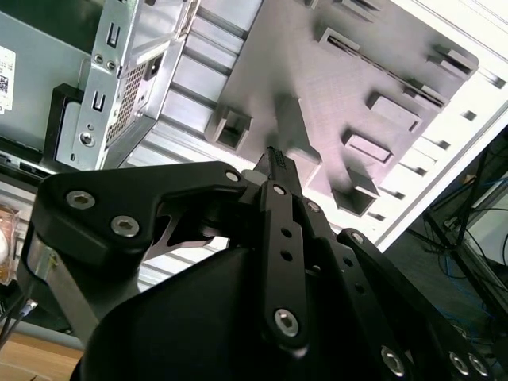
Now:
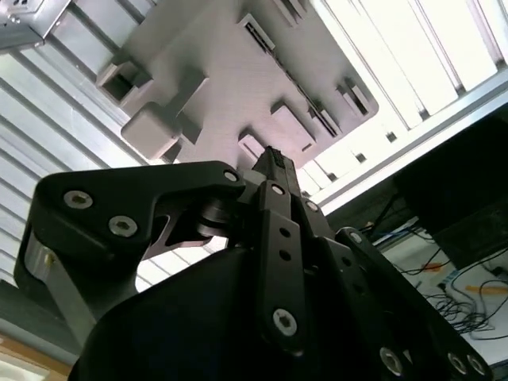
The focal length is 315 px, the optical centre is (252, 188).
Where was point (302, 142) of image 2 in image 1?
[406, 123]
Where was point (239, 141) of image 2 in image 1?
[345, 144]
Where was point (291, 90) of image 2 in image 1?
[380, 79]
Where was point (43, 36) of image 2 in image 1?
[156, 118]
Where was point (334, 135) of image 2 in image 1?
[441, 104]
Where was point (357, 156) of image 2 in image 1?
[466, 116]
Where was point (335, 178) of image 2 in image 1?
[447, 145]
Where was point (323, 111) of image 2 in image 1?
[423, 86]
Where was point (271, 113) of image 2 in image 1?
[369, 107]
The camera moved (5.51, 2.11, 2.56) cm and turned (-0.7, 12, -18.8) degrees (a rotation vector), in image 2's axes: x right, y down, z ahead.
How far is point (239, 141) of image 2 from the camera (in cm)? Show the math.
Match in image 1: (345, 144)
Lens distortion: small
Without the rotation = (345, 144) rotated by (0.7, -12, 18.8) degrees = (287, 163)
Disparity in x = 287 - 239 = 48 px
Pixels from centre = 287 - 252 = 35 px
Depth = (focal length * move right - pixels from centre * move ahead) / disparity = (315 * 5.51 - 35 * 2.56) / 48 = (1735.65 - 89.6) / 48 = 1646.05 / 48 = 34.3 cm
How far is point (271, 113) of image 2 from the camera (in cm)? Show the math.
Match in image 1: (369, 107)
Lens distortion: small
Without the rotation = (369, 107) rotated by (0.7, -12, 18.8) degrees = (319, 137)
Disparity in x = 319 - 271 = 48 px
Pixels from centre = 319 - 252 = 67 px
Depth = (focal length * move right - pixels from centre * move ahead) / disparity = (315 * 5.51 - 67 * 2.56) / 48 = (1735.65 - 171.52) / 48 = 1564.13 / 48 = 32.6 cm
